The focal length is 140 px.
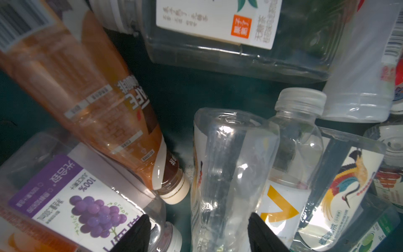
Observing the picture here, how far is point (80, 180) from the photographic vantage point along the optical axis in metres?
0.106

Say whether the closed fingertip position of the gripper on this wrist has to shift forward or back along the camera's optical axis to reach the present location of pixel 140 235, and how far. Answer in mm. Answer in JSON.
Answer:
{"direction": "back", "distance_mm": 20}

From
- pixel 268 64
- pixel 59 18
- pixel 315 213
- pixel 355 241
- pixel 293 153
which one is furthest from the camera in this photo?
pixel 355 241

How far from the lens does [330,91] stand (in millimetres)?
141

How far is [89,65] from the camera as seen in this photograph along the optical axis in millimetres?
76

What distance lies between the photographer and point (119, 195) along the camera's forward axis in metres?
0.116

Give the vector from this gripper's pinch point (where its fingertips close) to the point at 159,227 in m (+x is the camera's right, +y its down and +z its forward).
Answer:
(-0.036, 0.029, 0.037)

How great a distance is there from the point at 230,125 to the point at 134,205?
10.2 cm

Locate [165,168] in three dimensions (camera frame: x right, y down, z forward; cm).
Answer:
(-3.0, 2.8, 12.4)

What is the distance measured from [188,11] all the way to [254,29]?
0.142 feet

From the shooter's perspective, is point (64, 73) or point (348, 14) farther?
point (348, 14)

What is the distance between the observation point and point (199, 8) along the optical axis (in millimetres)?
84

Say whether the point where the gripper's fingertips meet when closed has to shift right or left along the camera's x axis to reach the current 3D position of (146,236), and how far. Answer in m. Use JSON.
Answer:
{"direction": "left", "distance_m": 0.031}

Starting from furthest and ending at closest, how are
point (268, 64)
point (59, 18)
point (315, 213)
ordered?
point (315, 213) → point (268, 64) → point (59, 18)

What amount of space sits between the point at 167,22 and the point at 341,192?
214mm

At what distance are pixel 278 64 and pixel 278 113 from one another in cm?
5.7

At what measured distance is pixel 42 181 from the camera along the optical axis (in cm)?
10.1

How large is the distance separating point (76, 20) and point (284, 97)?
168 mm

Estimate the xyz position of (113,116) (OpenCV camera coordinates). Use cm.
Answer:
(-5.3, -1.0, 8.7)

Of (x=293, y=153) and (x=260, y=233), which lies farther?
(x=293, y=153)

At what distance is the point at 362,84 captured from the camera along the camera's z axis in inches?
5.02

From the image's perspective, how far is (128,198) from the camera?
0.119 meters

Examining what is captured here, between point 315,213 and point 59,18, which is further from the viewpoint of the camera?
point 315,213

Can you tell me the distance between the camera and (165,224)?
0.488ft

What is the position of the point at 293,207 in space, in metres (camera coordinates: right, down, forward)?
(0.089, 0.064, 0.133)

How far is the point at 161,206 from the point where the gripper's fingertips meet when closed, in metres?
0.061

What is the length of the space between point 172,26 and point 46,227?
16.6 centimetres
